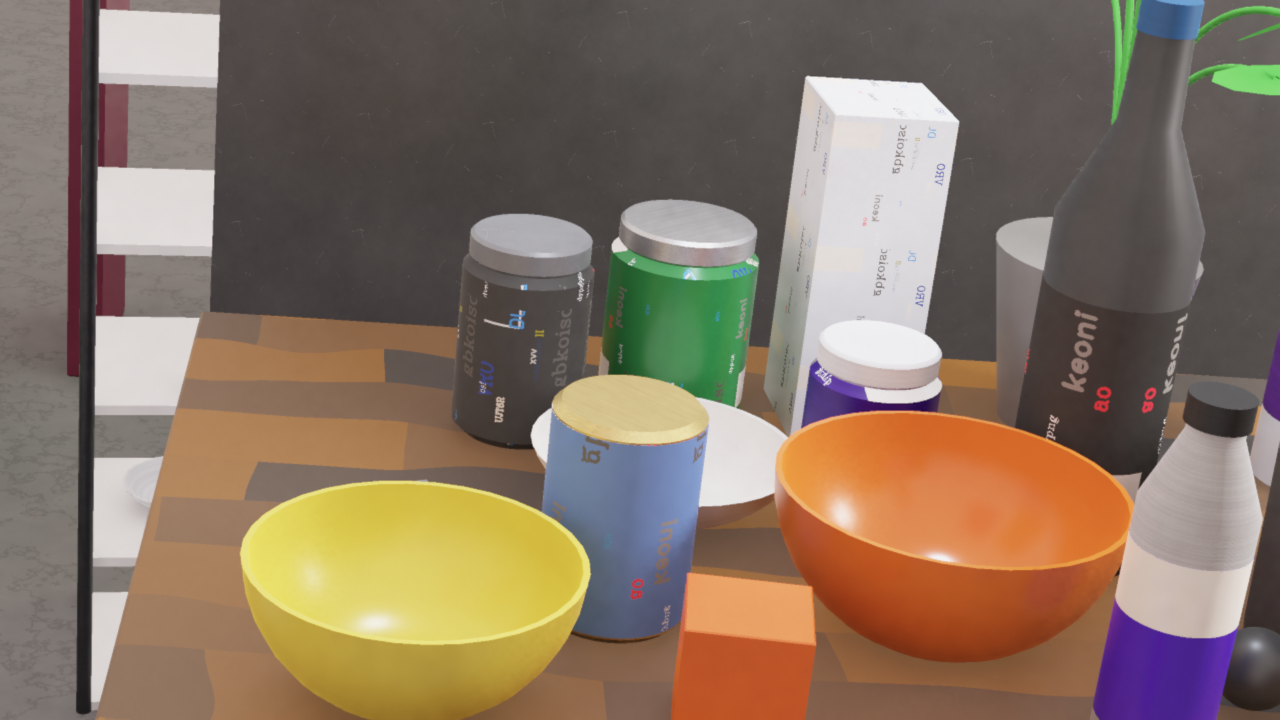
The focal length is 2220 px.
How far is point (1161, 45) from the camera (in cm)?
108.4
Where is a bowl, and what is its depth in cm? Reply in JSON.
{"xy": [952, 517], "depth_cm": 115.4}
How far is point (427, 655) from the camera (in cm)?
90.7
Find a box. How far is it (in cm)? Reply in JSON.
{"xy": [857, 221], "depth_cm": 124.4}
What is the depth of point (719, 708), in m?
0.960
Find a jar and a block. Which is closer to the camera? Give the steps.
Jar: at (681, 298), depth: about 124.2 cm
Block: at (743, 650), depth: about 94.9 cm
Compare the depths: 94.9 < 124.2
Answer: block
